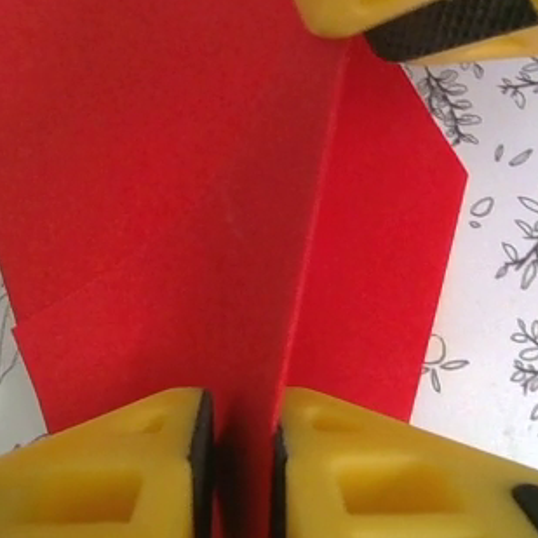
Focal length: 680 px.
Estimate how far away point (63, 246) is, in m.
0.14
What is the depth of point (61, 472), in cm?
7.0
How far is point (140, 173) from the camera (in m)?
0.14
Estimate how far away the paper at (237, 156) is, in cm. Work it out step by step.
Real size ≈ 9.0 cm
Edge pixels: (6, 282), (399, 69)
Size in the image = √((399 − 6)² + (282 − 69)²) = 447 px
Depth = focal length × real size ÷ size in the image = 680 × 9.0 ÷ 447 = 13.7 cm
